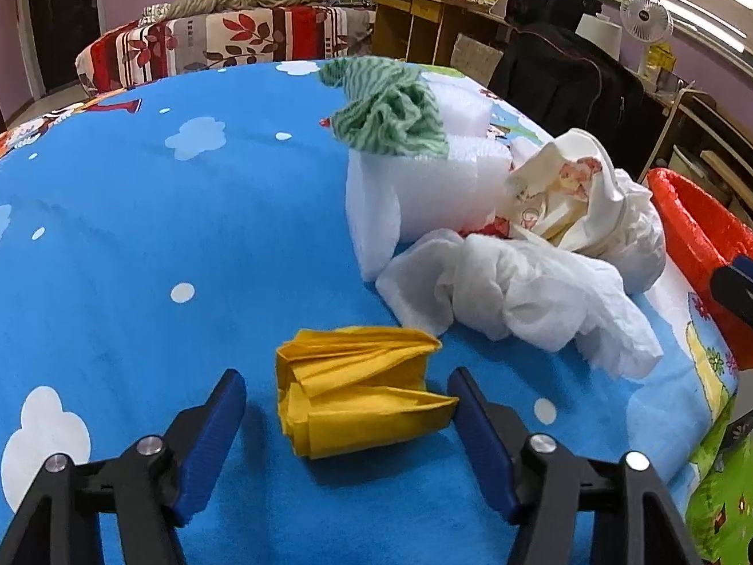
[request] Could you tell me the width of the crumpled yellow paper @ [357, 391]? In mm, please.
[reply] 51 mm or so.
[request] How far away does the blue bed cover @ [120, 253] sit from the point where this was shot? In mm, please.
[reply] Somewhere near 171 mm.
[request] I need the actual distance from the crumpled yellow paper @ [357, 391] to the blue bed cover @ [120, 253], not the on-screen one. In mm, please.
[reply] roughly 156 mm
